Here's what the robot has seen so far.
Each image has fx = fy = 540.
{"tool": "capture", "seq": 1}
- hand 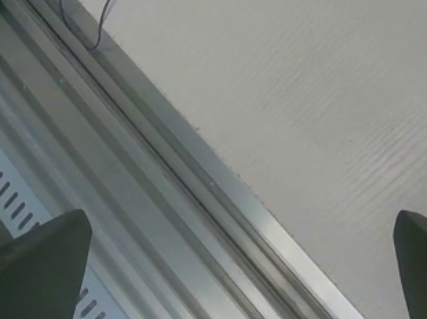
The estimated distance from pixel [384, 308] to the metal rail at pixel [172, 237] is 6in.
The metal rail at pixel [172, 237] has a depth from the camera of 15in.
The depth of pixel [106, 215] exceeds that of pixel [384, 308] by 3in.
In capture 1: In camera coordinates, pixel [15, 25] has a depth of 18in.
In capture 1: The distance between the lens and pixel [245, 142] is 14in.
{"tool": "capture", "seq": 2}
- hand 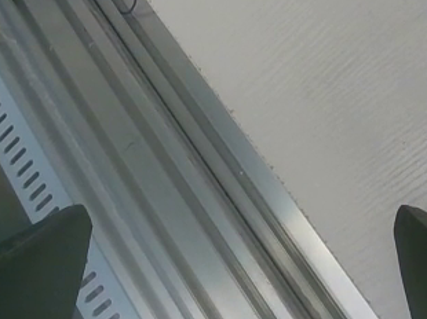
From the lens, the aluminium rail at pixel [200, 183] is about 14in away.
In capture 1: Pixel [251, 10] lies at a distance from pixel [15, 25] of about 8in.
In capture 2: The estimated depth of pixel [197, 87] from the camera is 14in.
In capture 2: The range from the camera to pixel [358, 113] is 12in.
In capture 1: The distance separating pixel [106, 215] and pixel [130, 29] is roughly 6in.
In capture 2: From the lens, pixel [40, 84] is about 16in away.
